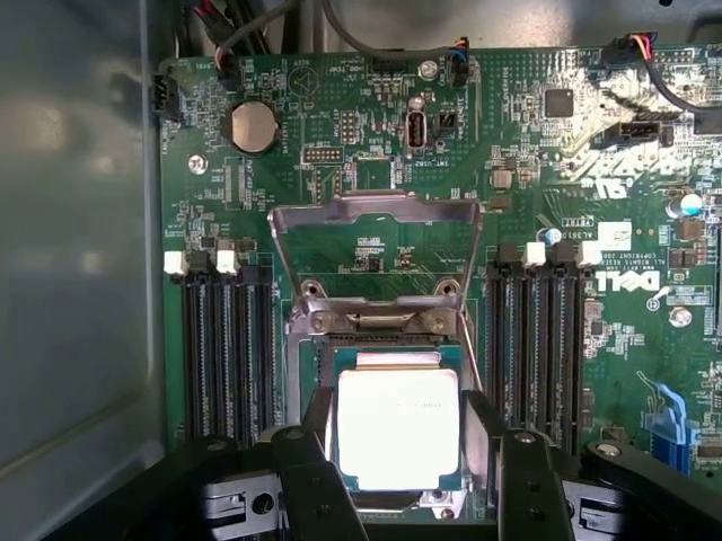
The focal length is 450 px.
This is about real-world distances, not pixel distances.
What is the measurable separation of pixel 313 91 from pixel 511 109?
0.261 ft

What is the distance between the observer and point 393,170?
0.179 m

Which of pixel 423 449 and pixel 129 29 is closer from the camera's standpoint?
pixel 423 449

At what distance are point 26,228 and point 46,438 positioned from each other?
60 millimetres

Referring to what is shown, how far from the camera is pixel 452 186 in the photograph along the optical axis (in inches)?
7.01

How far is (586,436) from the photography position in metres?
0.180

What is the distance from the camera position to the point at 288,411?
0.183 metres

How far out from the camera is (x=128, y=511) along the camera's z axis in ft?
0.255

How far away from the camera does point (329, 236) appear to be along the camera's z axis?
181mm

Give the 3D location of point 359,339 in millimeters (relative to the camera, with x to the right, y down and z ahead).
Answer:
(0, 26, 177)

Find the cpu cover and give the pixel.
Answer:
(378,207)

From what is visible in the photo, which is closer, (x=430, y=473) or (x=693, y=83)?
(x=430, y=473)

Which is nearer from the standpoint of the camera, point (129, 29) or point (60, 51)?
point (60, 51)

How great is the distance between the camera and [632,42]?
0.157m

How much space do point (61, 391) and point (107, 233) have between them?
0.179 feet

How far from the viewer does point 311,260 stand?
0.598ft

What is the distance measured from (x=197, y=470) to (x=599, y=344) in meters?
0.157

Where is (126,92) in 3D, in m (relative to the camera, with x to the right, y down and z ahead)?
(-0.087, -0.069, 0.165)
